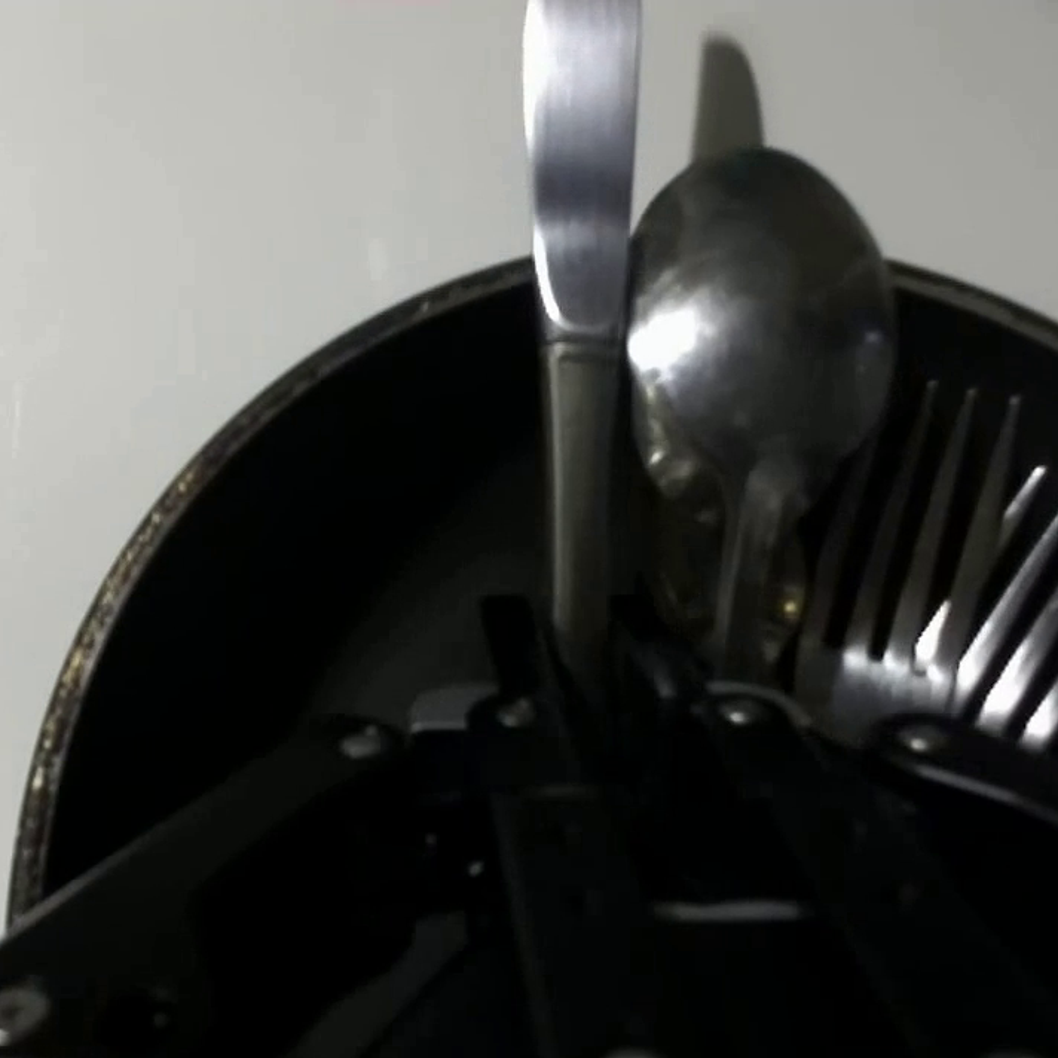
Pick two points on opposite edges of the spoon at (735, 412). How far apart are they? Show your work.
Physical size ≈ 3.8 cm
Opposite edges: (634, 406), (875, 421)
Size in the image = √((875 - 634)² + (421 - 406)²) = 241 px
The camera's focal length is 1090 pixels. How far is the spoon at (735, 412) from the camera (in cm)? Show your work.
Distance from the camera = focal length × physical size / size in the image = 1090 × 3.8 / 241 = 17.2 cm
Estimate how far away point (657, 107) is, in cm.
21.8
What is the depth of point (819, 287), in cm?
16.4
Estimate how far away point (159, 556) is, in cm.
15.6
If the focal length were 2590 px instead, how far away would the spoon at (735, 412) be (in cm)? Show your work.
Distance from the camera = focal length × physical size / size in the image = 2590 × 3.8 / 241 = 40.8 cm
